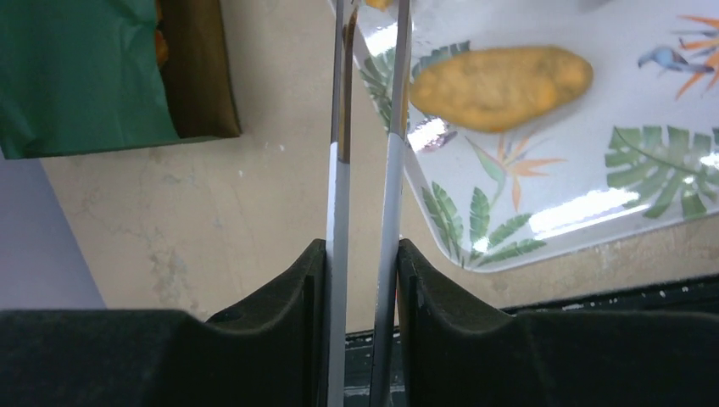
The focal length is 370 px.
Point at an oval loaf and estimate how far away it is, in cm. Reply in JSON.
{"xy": [499, 85], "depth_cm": 26.7}
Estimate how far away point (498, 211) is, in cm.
33.0
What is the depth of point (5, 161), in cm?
61.1
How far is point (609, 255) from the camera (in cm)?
30.6
